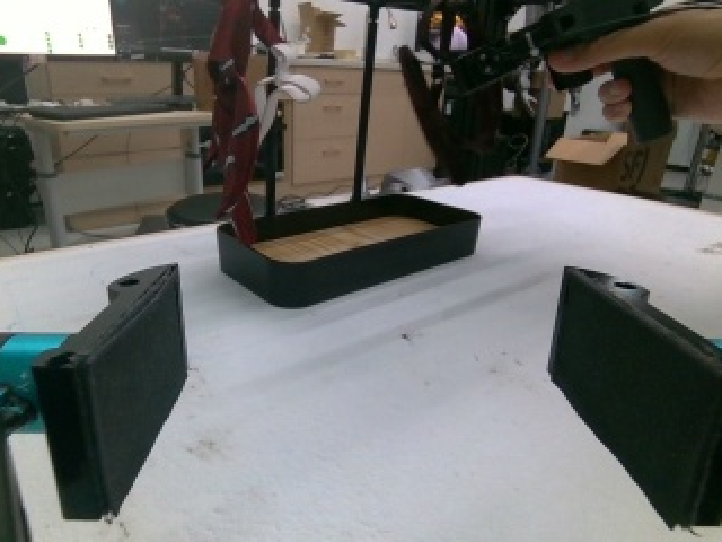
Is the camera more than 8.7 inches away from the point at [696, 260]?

Yes.

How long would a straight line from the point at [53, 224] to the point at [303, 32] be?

75.8 inches.

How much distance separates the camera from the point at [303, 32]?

112.9 inches.

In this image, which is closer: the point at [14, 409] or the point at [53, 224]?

The point at [14, 409].

